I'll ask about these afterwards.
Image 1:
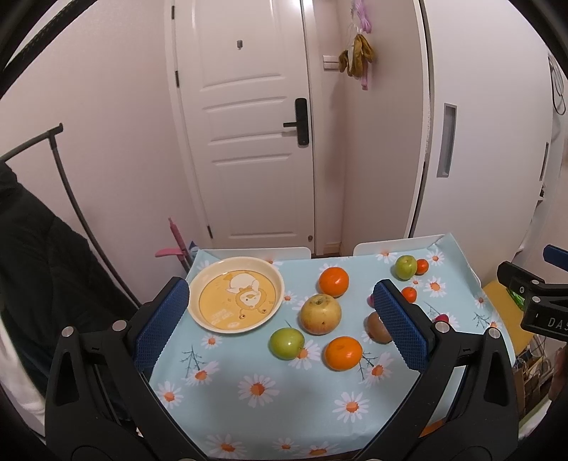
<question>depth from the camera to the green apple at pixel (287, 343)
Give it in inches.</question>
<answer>Close to 11.4 inches.</answer>
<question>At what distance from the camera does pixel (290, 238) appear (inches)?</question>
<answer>I'd say 61.4 inches.</answer>
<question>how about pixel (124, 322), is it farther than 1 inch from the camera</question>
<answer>yes</answer>
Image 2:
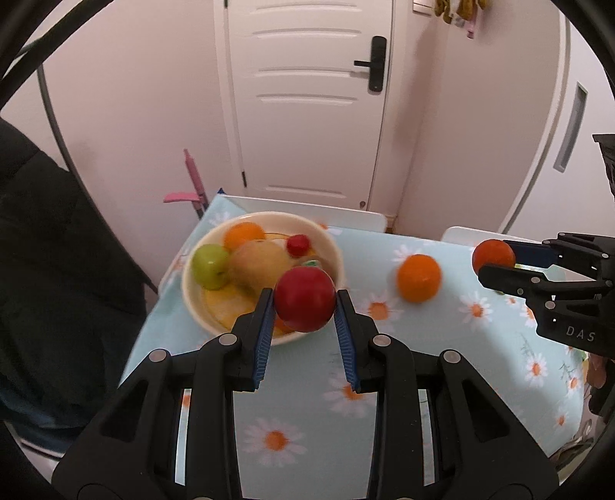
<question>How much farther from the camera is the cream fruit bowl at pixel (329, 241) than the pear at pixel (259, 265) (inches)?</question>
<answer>It's 3.1 inches deeper.</answer>
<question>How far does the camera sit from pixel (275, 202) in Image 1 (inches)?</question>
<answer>It's 55.4 inches away.</answer>
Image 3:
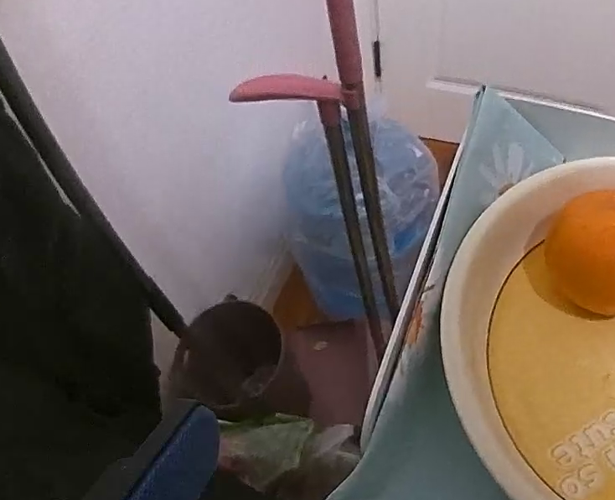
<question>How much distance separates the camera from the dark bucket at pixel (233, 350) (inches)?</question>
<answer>The dark bucket at pixel (233, 350) sits about 34.4 inches away.</answer>
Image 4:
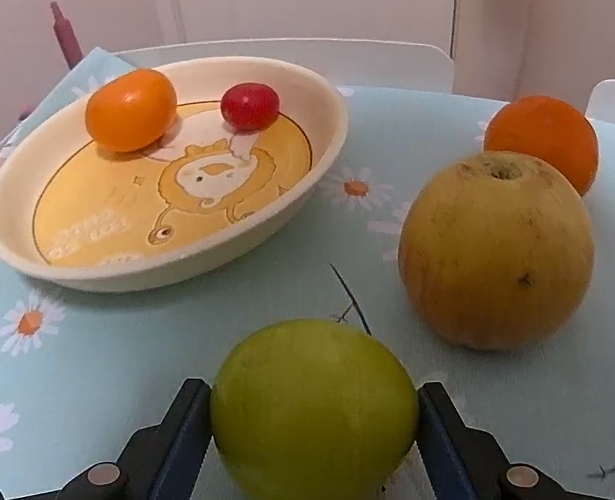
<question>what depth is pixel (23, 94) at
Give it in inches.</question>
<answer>Maybe 27.3 inches.</answer>
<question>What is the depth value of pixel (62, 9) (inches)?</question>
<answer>About 29.0 inches from the camera.</answer>
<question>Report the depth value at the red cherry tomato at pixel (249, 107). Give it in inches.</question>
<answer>Maybe 9.6 inches.</answer>
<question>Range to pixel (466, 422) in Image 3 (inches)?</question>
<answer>Maybe 6.2 inches.</answer>
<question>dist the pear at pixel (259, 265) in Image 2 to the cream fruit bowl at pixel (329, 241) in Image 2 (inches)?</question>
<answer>The distance is about 4.4 inches.</answer>
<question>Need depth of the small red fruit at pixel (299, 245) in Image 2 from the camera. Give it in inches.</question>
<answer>It's 12.2 inches away.</answer>
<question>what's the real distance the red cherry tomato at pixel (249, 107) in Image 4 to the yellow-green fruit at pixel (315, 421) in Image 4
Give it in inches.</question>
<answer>~7.8 inches</answer>
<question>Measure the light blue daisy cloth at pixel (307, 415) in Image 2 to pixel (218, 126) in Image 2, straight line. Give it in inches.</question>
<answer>Roughly 48.9 inches.</answer>
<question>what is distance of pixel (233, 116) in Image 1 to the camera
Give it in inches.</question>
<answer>That's 44.7 inches.</answer>
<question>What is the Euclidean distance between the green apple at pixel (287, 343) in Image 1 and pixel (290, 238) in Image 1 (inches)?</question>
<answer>I get 50.1 inches.</answer>
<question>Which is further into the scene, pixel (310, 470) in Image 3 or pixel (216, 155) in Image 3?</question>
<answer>pixel (216, 155) in Image 3</answer>
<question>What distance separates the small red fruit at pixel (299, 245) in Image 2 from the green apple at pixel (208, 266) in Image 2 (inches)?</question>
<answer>Around 4.7 inches.</answer>
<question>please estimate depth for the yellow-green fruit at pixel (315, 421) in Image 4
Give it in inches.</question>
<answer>About 3.5 inches.</answer>
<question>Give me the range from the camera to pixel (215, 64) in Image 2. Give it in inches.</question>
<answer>Around 34.5 inches.</answer>
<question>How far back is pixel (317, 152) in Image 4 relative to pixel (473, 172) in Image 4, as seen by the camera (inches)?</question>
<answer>3.5 inches, approximately.</answer>
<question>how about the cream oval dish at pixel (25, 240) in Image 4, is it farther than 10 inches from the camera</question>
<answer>no</answer>
